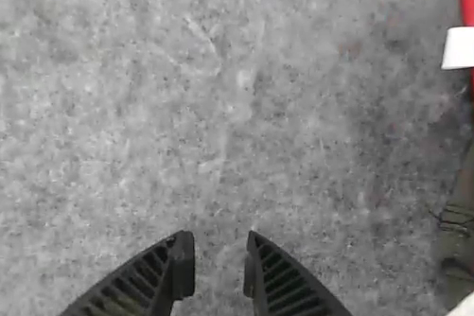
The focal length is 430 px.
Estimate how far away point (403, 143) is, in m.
0.144
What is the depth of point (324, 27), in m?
0.142
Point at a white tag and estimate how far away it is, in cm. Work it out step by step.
Location: (468, 44)
Edges: (465, 26), (468, 67)
Size in pixels = √((468 − 465)² + (67 − 26)²) = 41 px
Physical size ≈ 1.3 cm
Depth = focal length × physical size / size in pixels = 430 × 1.3 / 41 = 13.6 cm
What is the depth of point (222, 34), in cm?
13.7
